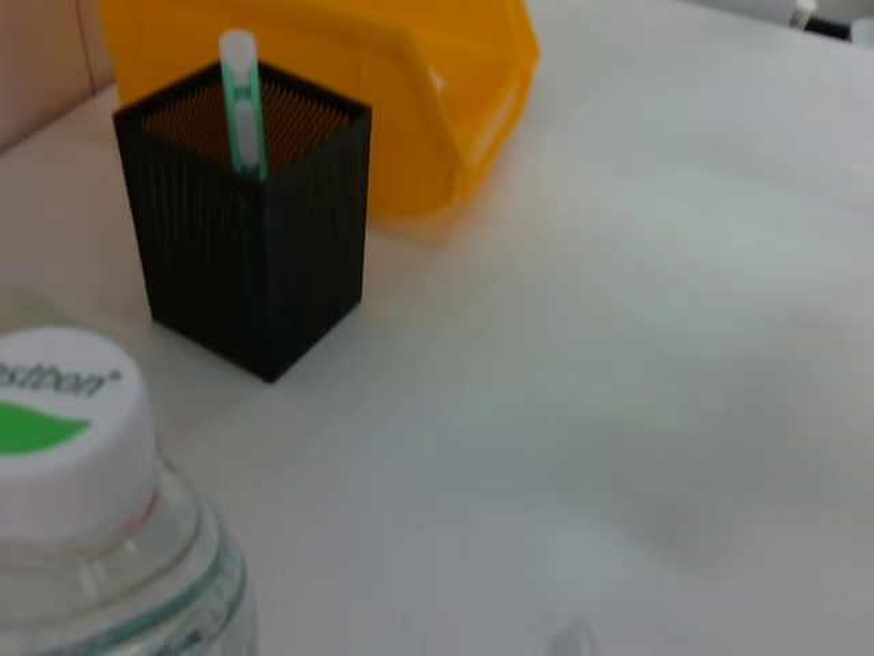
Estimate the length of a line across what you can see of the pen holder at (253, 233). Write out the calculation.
Real size ≈ 9.7 cm
Opposite edges: (132, 215), (365, 229)
Size in pixels = sqrt((365 - 132)^2 + (229 - 215)^2) = 233 px
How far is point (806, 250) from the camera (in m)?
0.480
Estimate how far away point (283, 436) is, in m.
0.344
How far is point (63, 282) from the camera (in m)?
0.400
